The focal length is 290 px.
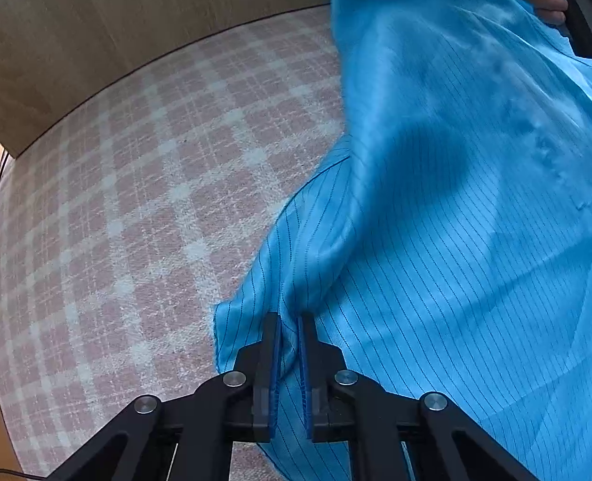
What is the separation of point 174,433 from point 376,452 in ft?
0.17

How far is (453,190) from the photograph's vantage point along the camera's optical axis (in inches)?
6.22

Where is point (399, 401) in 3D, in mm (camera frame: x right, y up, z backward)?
(29, -45, -69)

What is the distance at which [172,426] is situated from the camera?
60 millimetres

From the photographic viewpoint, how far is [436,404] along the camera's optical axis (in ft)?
0.21

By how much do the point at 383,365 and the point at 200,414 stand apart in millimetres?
98

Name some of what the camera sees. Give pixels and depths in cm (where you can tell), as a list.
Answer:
- bright blue pinstriped garment [457, 208]: 15.6 cm
- pink plaid bed cover [128, 208]

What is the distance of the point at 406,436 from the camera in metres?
0.06

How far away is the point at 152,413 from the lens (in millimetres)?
60

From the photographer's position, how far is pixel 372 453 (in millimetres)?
50

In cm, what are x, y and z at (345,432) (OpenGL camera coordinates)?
(1.4, -5.1, -6.4)

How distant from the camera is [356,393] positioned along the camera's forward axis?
2.86 inches

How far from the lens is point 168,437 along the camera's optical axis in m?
0.06
